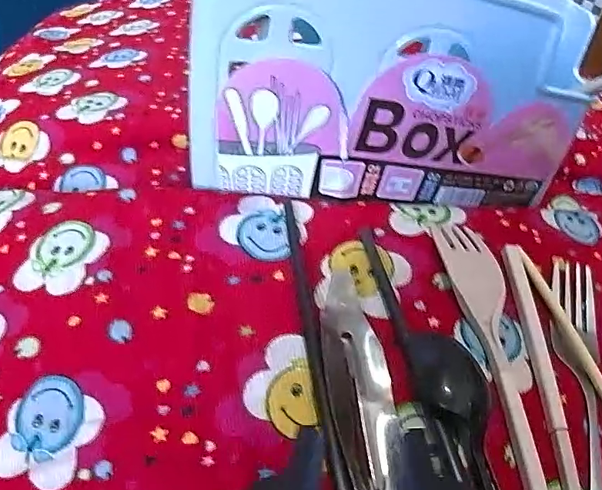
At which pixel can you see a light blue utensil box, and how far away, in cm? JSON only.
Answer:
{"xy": [384, 99], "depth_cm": 18.4}

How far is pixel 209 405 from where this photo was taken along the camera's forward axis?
0.139m

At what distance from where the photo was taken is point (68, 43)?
1.090ft

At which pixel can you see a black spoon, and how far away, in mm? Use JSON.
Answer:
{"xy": [446, 384], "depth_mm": 143}

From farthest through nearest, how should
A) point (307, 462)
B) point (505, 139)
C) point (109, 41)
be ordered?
point (109, 41) → point (505, 139) → point (307, 462)

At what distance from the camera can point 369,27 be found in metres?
0.163

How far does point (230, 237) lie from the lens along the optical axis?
0.624 feet

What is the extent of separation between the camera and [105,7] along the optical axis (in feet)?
1.322

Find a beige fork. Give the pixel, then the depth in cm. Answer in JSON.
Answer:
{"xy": [476, 284], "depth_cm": 17.6}

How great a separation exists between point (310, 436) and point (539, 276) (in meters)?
0.131

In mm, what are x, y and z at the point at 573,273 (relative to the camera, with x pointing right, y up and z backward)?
(126, -10, -196)

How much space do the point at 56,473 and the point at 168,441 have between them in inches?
1.48

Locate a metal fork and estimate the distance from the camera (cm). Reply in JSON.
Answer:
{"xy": [581, 330], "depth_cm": 17.3}

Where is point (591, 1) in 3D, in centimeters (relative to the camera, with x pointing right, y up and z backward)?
(83.5, 79.2, -112.0)

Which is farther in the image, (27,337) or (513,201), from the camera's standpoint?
(513,201)

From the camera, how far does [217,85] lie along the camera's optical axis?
181 mm

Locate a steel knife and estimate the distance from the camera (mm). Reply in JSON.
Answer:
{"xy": [368, 392], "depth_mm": 143}

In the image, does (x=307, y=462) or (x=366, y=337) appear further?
(x=366, y=337)

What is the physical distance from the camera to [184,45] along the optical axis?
1.085 ft

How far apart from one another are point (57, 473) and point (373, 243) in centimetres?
14.5

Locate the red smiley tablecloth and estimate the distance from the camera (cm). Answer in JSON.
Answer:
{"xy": [31, 345], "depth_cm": 14.6}

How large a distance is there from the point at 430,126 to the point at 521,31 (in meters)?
0.057

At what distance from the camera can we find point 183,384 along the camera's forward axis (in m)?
0.144
